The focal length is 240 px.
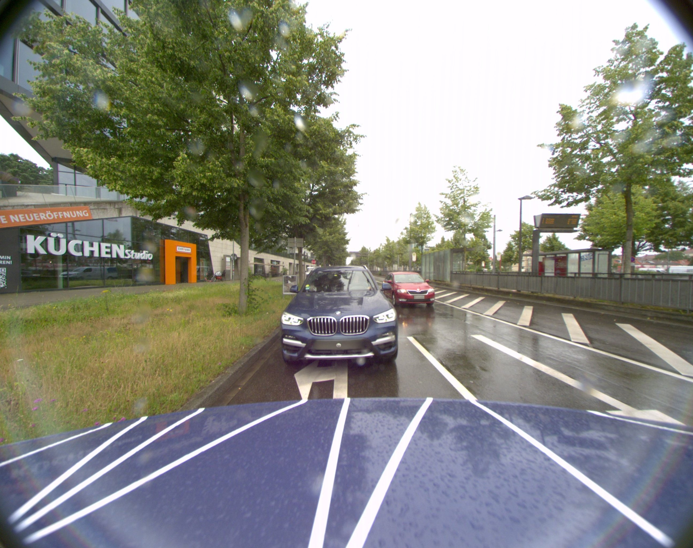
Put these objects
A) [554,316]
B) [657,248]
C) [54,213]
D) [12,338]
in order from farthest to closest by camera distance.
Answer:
1. [657,248]
2. [54,213]
3. [554,316]
4. [12,338]

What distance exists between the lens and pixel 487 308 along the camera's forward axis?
9.99 m

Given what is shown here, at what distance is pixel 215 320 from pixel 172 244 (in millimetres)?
20057

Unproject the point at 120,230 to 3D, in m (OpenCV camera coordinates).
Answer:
(-58.06, -11.72, 62.19)

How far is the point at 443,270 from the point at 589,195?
12.0 m

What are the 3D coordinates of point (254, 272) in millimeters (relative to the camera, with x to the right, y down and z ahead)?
(-16496, -721, 42983)

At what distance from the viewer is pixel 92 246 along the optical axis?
1567cm

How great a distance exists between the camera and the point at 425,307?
10447mm

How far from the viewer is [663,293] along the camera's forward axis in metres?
6.23

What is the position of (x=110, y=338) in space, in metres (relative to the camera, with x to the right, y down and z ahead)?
(-4.87, 1.27, 4.98)

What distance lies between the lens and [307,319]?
3.57m

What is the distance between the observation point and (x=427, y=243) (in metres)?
25.7

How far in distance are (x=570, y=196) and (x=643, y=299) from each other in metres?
4.34

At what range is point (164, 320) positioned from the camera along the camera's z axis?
701 centimetres

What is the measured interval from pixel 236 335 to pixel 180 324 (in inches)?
94.9

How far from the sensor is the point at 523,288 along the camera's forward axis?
11.2 meters

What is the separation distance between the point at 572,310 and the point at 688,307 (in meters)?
2.70

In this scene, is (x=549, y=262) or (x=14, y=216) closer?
(x=14, y=216)

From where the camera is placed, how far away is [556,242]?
36.5m

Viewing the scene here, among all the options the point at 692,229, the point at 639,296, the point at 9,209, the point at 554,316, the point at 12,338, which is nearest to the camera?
the point at 12,338

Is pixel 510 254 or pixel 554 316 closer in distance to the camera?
pixel 554 316

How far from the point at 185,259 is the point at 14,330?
2175 cm

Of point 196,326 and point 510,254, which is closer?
point 196,326
